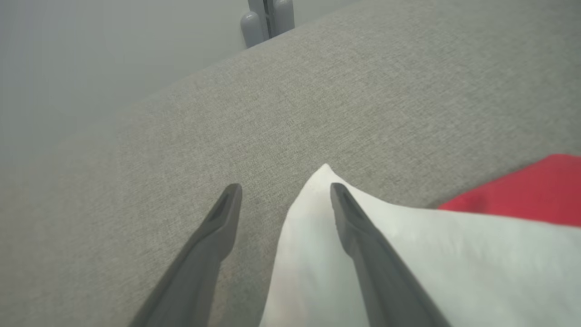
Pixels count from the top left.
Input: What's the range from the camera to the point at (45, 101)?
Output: 32 centimetres
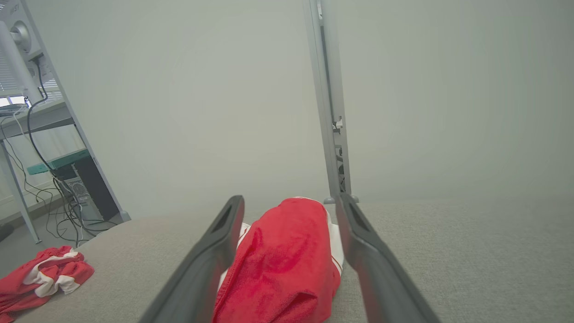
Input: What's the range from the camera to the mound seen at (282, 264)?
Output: 22 centimetres
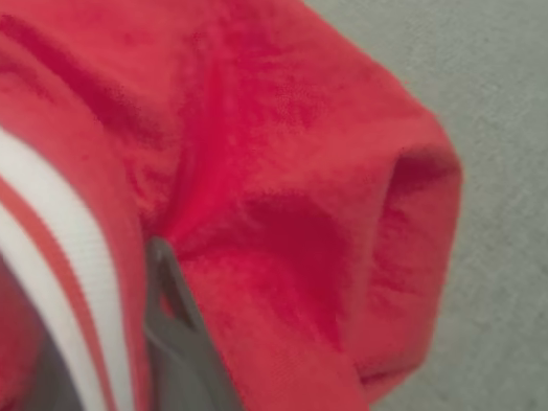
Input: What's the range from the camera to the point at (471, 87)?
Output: 29 centimetres
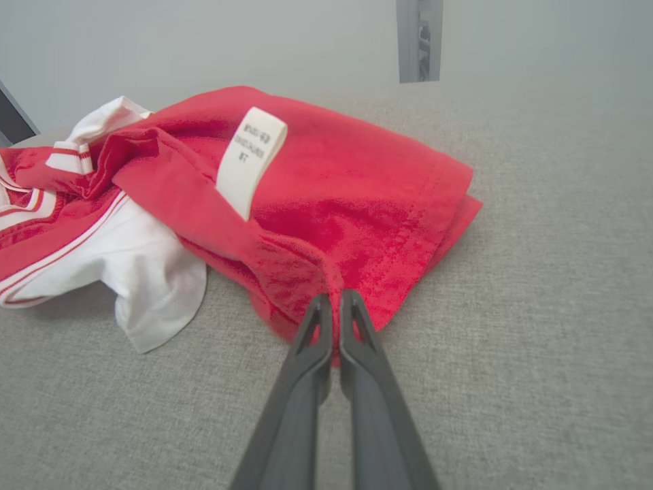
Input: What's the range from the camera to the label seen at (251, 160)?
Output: 11 centimetres
